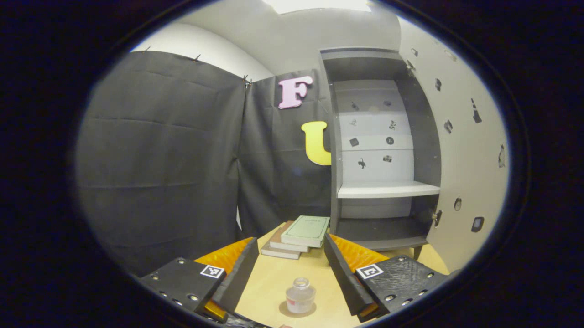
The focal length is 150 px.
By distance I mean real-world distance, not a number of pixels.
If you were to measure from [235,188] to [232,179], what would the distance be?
86mm

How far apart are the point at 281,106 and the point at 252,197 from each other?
2.713 ft

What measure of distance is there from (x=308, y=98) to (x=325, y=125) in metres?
0.31

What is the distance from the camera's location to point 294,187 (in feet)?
3.06

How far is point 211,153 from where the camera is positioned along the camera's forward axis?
0.90 meters

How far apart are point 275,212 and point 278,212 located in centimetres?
3.8

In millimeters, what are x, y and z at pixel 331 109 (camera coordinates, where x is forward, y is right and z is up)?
(413, 124, 203)

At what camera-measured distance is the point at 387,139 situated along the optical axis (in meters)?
0.60

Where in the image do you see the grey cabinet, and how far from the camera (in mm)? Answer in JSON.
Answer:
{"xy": [381, 159], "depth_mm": 610}

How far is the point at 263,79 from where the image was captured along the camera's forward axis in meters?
1.17

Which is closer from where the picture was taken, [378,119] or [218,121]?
[378,119]

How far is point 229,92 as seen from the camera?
1050mm

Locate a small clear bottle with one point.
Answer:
[299,295]

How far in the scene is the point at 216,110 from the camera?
0.95 metres

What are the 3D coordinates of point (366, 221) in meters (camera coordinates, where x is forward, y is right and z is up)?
(0.587, 0.361, -0.300)

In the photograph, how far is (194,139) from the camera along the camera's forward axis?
79.1 centimetres

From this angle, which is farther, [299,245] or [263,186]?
[263,186]

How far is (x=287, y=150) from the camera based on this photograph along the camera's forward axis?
3.193ft

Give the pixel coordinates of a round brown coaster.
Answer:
(286, 312)
